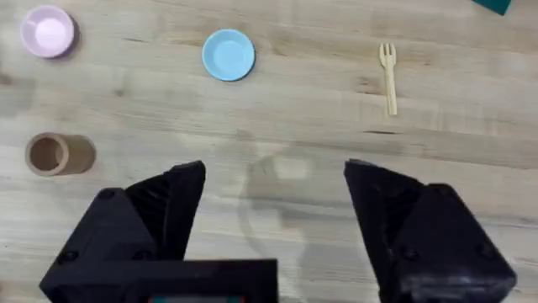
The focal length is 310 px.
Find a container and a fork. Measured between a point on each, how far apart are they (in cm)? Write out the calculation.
Container: pixel (58, 155), depth ≈ 44.3 cm
Fork: pixel (388, 76), depth ≈ 47.9 cm
Difference in the image plane ≈ 50.5 cm
Depth difference = 47.9 − 44.3 = 3.6 cm
Total distance = √(difference in the image plane² + depth difference²) = √(50.5² + 3.6²) = 50.6 cm
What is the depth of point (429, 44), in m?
0.488
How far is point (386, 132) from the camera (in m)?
0.480
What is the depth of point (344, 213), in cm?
47.2
